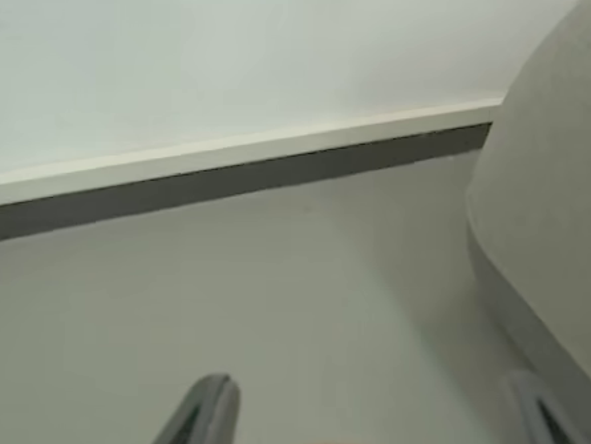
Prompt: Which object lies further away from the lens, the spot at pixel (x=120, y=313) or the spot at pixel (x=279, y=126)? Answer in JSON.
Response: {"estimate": "spot at pixel (x=279, y=126)"}

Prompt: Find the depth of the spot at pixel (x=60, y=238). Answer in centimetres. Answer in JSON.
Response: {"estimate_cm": 63.8}

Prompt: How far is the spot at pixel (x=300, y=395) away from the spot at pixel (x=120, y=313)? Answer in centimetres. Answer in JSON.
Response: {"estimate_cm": 17.7}

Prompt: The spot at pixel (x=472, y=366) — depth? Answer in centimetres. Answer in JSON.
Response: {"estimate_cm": 58.4}

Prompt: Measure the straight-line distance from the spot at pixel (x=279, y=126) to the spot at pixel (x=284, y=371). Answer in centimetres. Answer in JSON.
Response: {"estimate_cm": 26.1}

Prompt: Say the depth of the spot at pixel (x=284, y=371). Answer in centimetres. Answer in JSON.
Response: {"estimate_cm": 55.7}

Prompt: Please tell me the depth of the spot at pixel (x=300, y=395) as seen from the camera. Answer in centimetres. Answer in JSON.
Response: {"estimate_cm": 53.9}

